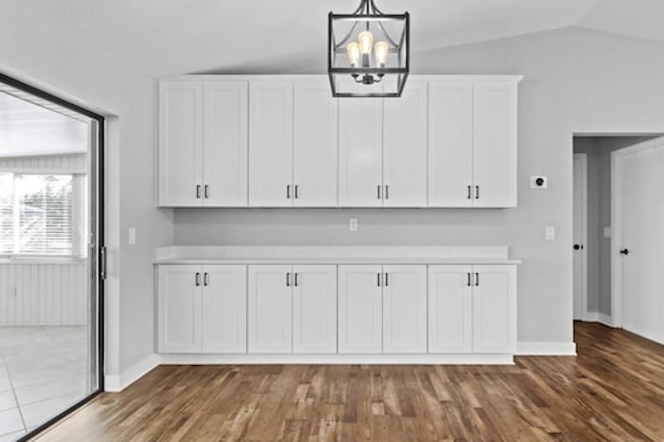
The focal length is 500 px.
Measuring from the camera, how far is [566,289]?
15.8 feet

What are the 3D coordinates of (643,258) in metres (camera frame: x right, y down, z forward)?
(3.55, 0.43, 5.48)

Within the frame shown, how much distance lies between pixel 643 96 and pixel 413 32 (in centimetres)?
243

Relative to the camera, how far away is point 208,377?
4211 mm

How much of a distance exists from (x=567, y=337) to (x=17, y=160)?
4.77m

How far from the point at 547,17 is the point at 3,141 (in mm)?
4477

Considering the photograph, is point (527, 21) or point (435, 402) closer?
point (435, 402)

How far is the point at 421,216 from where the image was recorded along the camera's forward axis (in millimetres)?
4955

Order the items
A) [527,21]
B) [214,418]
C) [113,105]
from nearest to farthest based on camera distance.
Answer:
[214,418] < [113,105] < [527,21]

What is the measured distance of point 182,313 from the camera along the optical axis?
15.0 feet

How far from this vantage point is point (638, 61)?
15.9 feet

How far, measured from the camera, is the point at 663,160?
512cm

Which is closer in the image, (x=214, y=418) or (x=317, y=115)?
(x=214, y=418)

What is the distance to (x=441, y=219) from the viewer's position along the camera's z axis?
495cm

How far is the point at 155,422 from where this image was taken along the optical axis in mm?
3243

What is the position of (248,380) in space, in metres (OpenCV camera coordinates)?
(-0.69, 1.31, 4.12)

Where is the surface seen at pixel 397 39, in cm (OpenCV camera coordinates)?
(57, -157, 431)

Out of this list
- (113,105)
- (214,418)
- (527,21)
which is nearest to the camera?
(214,418)

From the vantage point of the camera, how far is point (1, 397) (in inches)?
116

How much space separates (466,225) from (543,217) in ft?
2.54

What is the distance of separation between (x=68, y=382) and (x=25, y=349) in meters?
0.56

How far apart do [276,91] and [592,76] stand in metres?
3.15

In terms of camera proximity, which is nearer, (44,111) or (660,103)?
(44,111)
